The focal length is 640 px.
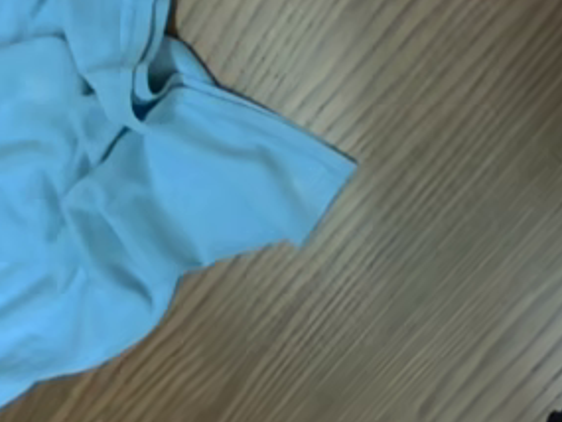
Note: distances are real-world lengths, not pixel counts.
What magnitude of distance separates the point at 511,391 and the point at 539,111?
0.152 meters

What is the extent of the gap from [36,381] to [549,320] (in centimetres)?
31.4

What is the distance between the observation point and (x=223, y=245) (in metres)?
0.365

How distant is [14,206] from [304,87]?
193 mm

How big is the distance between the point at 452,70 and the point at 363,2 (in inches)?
2.19

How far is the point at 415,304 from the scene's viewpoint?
0.355 meters

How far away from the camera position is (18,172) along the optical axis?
0.380 meters

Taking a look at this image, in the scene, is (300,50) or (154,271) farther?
(154,271)

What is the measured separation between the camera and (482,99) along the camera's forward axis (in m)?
0.325

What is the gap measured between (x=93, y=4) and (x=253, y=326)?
202mm

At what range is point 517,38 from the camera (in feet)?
1.034

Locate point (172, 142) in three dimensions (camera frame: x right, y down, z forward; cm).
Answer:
(-6.1, -3.8, 35.3)

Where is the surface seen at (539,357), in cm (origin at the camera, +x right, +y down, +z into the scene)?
(13.7, 7.8, 35.0)

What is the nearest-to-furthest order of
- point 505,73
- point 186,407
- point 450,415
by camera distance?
point 505,73 → point 450,415 → point 186,407

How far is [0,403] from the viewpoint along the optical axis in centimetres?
42.0

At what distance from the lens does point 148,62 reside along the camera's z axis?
12.82 inches

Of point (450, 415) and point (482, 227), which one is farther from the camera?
point (450, 415)

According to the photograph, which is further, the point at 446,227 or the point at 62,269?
the point at 62,269

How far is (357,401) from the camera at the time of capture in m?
0.375

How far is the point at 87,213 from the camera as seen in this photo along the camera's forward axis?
358mm

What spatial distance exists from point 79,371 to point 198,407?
81 millimetres

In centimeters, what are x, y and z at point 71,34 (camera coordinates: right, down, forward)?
(-11.4, -9.6, 34.1)

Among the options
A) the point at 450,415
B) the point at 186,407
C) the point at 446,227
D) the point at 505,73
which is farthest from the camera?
the point at 186,407
